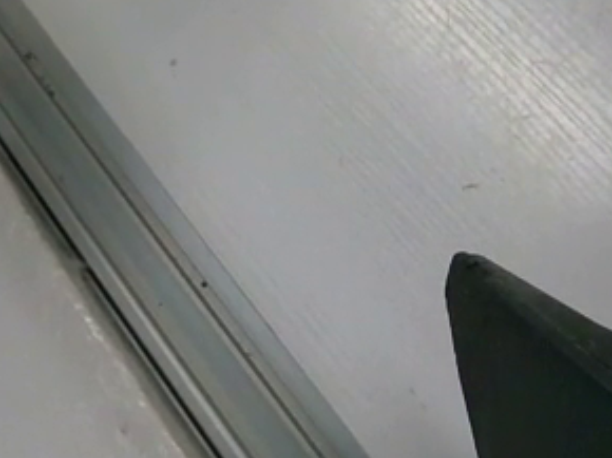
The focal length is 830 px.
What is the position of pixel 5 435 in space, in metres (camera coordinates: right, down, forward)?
(-0.158, 0.108, 0.431)

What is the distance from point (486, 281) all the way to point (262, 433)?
0.28m

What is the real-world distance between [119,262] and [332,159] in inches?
5.16

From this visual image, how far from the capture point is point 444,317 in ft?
1.15

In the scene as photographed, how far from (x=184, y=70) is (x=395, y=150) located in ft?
0.39

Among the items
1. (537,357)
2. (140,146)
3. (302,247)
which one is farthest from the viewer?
(140,146)

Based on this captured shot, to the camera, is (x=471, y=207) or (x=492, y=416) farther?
(x=471, y=207)

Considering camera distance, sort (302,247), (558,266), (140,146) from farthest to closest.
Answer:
(140,146)
(302,247)
(558,266)

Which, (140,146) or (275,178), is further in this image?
(140,146)

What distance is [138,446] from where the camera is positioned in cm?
39.7

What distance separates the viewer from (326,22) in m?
0.38

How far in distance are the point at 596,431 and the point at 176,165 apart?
33.3 centimetres

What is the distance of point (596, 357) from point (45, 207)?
0.39 meters

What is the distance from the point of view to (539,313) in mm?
114

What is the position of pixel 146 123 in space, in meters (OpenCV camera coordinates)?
(-0.081, -0.054, 0.414)

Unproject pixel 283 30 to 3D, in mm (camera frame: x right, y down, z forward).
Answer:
(-11, -94, 386)

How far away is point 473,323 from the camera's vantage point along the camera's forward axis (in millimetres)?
136

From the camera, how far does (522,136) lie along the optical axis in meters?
0.34

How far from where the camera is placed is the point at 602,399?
8.9 centimetres

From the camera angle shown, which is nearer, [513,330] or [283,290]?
[513,330]

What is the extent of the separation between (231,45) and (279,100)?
3.9cm

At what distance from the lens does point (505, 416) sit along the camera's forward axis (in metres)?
0.12

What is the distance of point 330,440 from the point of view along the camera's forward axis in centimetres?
37.1
